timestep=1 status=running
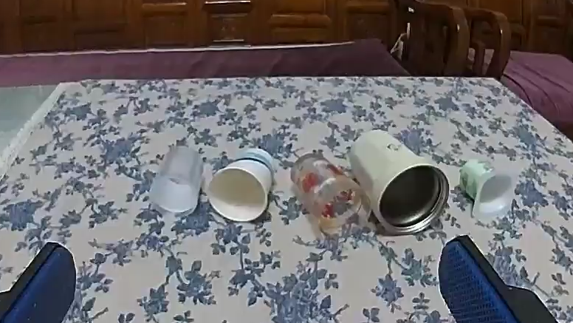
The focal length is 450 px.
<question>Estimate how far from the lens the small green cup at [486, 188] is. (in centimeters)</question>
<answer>51.5</answer>
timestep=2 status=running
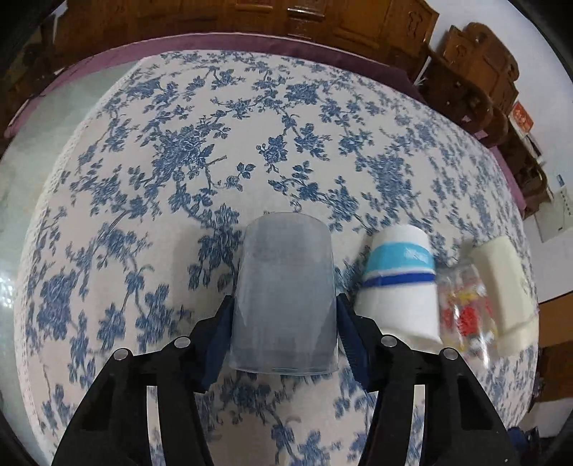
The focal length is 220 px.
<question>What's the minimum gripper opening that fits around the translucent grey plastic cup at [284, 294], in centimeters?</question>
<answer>5.0</answer>
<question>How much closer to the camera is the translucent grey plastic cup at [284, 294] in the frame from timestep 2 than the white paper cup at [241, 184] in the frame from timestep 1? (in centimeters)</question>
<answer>42.1</answer>
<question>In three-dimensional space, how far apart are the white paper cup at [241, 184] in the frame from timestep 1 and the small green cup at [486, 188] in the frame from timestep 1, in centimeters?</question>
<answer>30.6</answer>
